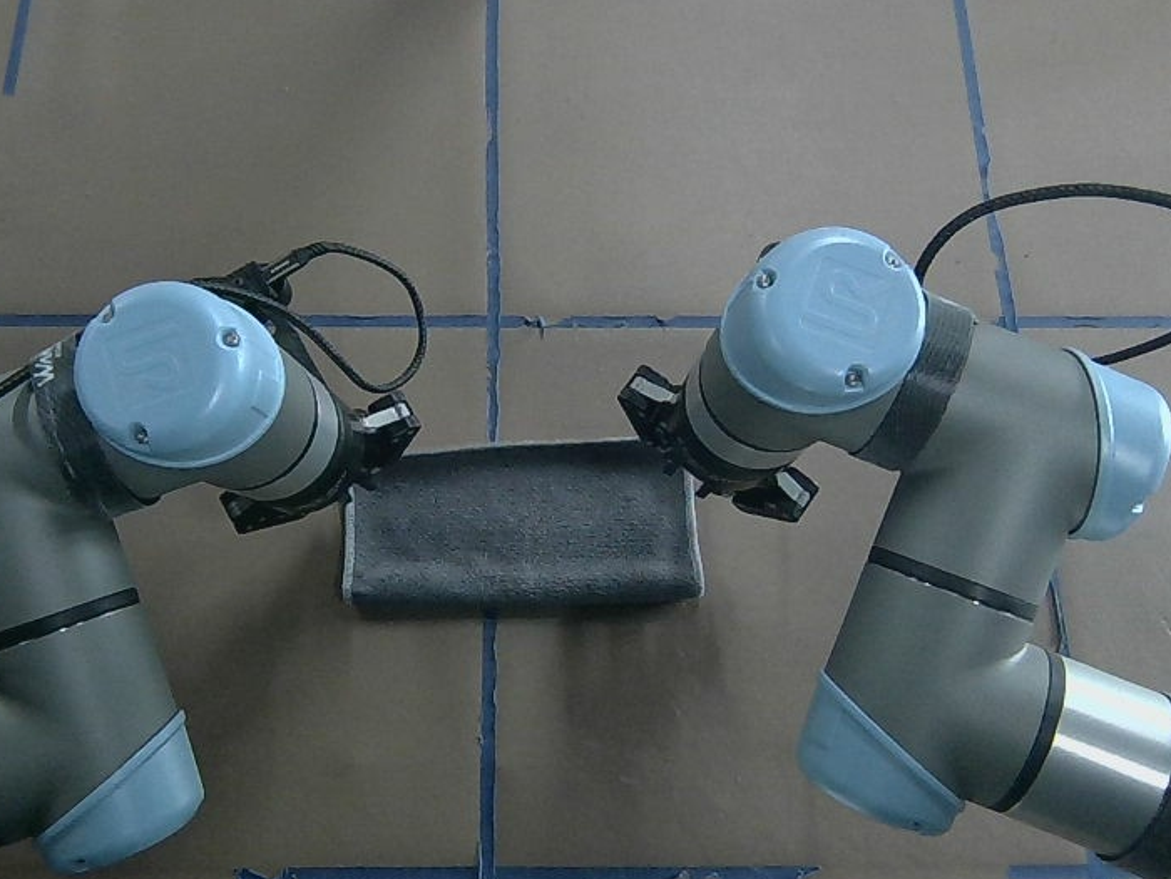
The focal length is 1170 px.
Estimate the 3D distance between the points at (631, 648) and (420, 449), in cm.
20.9
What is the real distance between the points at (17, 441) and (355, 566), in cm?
34.2
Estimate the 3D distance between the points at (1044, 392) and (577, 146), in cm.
54.4
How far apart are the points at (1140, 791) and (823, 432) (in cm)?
19.4
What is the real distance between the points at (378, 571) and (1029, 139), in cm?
63.5
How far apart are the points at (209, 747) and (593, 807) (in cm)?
26.0
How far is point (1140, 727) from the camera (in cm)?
48.6
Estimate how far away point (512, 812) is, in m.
0.770
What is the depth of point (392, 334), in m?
0.892
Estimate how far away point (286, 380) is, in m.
0.531
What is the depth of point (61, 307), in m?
0.896
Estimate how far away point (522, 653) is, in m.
0.807
